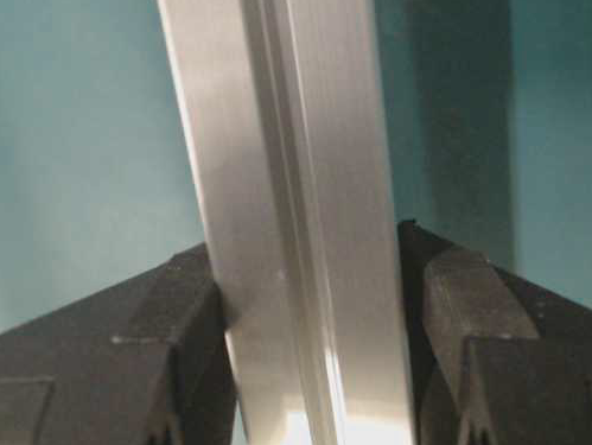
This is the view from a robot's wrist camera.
- How far back from the lens is the surface at (134, 137) (inches)?
= 7.5
- For my depth test, please say which of the surface at (460, 4) and the surface at (207, 140) is the farther object.
= surface at (460, 4)
- Find the real distance, not the image one, between the surface at (134, 137) and the surface at (549, 137). Give it in inches.
= 3.9
- Depth to the surface at (176, 292), please. Give it in inches.
= 4.4
- From the camera, how far is the surface at (337, 312) (inches)?
= 4.9
